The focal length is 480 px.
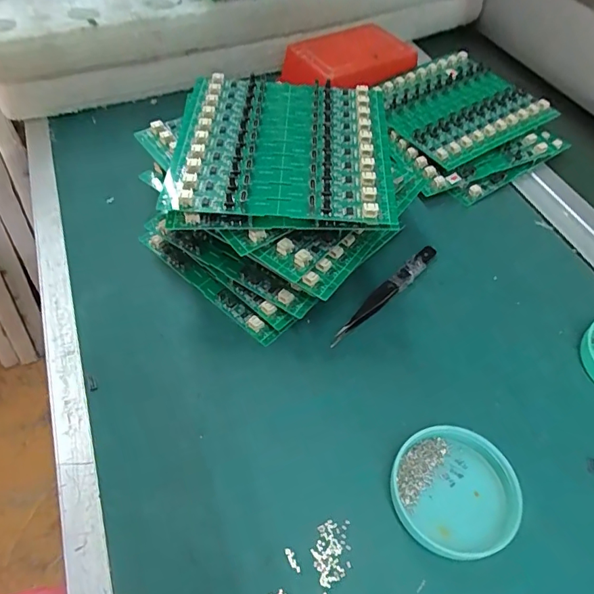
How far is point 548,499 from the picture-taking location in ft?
0.847

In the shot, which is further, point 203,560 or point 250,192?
point 250,192

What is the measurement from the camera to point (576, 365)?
1.028 ft

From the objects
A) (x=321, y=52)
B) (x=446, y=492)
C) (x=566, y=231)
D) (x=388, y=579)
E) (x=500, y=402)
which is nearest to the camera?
(x=388, y=579)

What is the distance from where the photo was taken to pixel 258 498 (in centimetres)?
25.4

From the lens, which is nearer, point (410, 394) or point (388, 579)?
point (388, 579)

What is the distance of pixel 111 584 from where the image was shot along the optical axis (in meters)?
0.226

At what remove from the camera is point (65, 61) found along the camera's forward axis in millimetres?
468

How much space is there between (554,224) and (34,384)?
1.157m

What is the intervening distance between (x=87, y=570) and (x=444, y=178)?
36.8 centimetres

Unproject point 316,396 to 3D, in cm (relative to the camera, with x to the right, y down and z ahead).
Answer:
(1.2, 6.1, 29.5)

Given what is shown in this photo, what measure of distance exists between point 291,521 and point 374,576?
1.87 inches

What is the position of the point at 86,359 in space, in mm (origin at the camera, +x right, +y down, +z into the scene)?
(-132, 39, 301)

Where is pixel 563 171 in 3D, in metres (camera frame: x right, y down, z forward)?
(0.242, -0.114, 0.436)

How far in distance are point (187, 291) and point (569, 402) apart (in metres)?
0.259

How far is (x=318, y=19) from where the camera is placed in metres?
0.553

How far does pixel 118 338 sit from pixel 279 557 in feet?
0.550

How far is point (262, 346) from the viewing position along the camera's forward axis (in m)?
0.314

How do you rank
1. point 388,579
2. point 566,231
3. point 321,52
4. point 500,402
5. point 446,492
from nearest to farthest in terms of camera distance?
point 388,579 < point 446,492 < point 500,402 < point 566,231 < point 321,52

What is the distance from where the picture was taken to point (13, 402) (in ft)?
3.637

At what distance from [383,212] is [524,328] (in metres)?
0.141

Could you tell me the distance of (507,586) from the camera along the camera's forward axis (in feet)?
0.767

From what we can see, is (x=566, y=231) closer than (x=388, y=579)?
No
